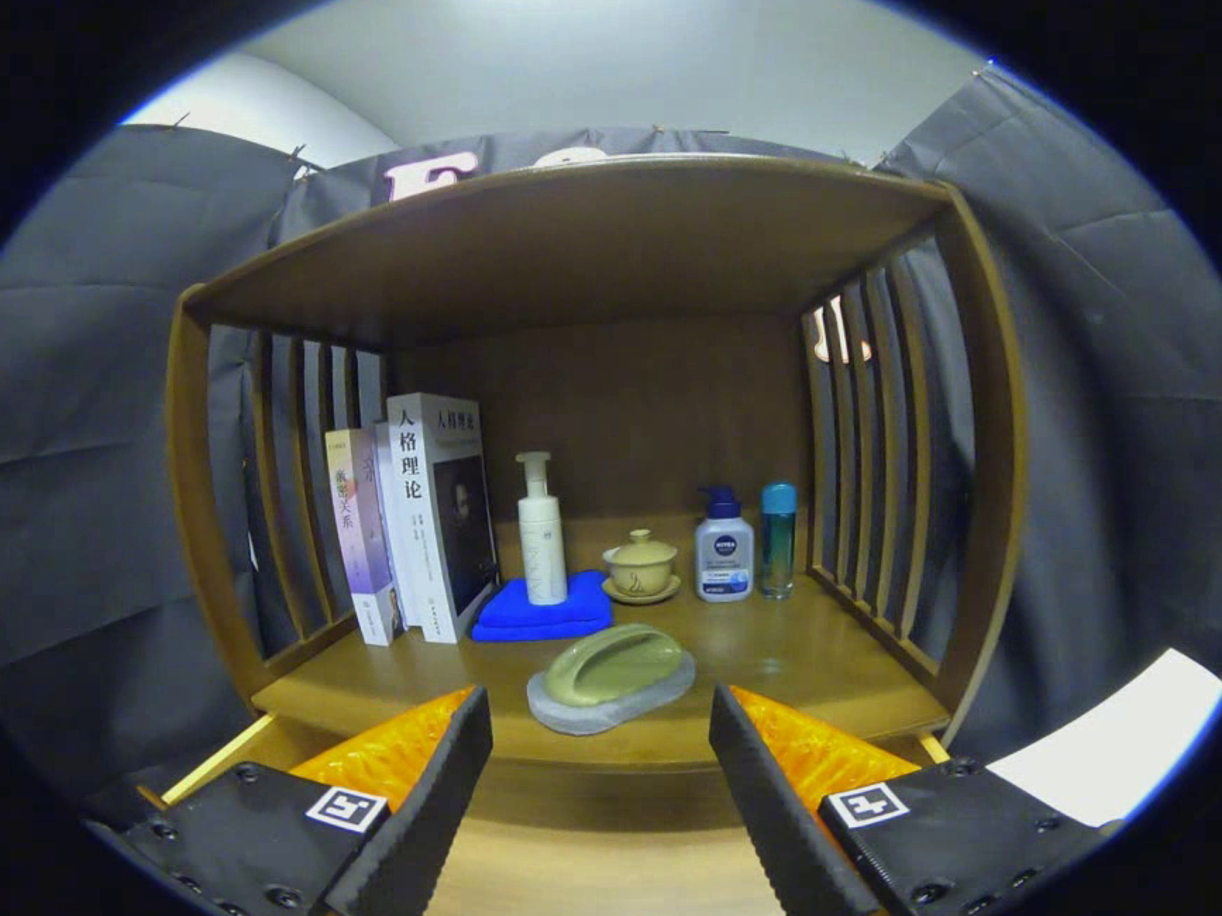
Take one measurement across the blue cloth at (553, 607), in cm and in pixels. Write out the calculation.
True span: about 12.8 cm
Edges: (480, 616), (610, 601)
Apparent span = sqrt((610 - 480)^2 + (616 - 601)^2) = 131 px
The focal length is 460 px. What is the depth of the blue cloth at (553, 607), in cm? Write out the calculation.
Distance = focal length * true span / apparent span = 460 * 12.8 / 131 = 44.9 cm
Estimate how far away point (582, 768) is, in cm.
23.6
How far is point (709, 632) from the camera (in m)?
0.411
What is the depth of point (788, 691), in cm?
29.4
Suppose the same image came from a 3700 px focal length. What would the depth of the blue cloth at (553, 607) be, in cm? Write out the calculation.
Distance = focal length * true span / apparent span = 3700 * 12.8 / 131 = 361.5 cm
